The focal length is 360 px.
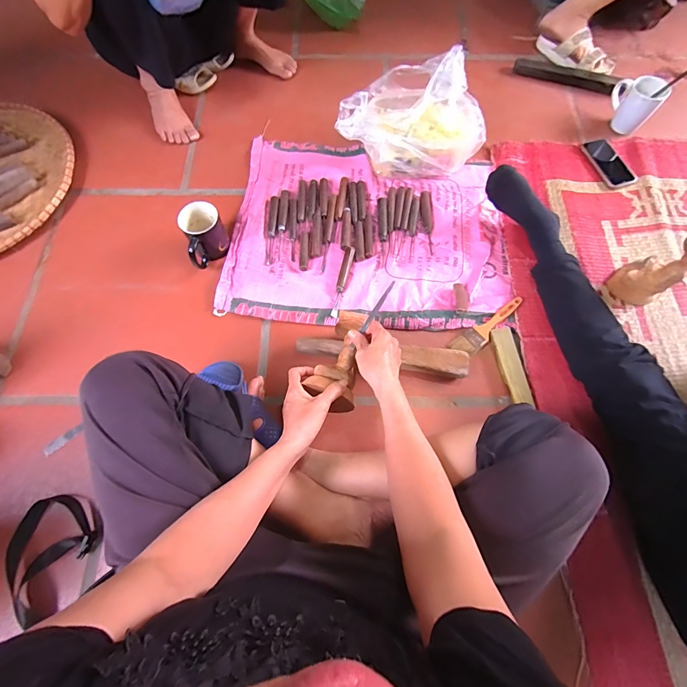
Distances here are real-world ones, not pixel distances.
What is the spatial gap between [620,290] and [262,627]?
0.858 m

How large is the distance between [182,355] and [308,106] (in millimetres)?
757

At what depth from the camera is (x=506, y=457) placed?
45.1 cm

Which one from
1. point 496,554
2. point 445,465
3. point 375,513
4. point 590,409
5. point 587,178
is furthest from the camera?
point 587,178

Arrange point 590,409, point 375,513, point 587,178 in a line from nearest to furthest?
point 375,513 → point 590,409 → point 587,178

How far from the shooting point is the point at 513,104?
1005 millimetres

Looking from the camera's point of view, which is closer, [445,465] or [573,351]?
[445,465]

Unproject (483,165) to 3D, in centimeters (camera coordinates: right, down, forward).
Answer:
(35.0, -44.5, 90.0)

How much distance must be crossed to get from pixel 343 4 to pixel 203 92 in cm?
48.0

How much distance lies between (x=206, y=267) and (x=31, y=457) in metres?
0.468

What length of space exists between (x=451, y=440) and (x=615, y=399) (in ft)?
1.058

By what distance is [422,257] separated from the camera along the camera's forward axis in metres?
0.799

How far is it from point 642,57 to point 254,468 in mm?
1518

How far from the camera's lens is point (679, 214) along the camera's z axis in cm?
84.2

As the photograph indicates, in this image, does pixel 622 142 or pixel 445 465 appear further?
pixel 622 142

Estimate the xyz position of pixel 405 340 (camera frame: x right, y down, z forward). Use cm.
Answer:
(12.8, -0.6, 73.7)

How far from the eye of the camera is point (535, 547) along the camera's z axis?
41.6 centimetres

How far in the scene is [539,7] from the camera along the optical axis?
107.5 centimetres

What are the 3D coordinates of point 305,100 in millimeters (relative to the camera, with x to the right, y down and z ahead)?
(-106, -671, 991)

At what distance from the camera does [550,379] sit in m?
0.702

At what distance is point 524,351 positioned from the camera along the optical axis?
726 millimetres

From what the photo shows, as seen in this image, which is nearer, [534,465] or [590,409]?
[534,465]

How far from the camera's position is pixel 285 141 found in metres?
0.934
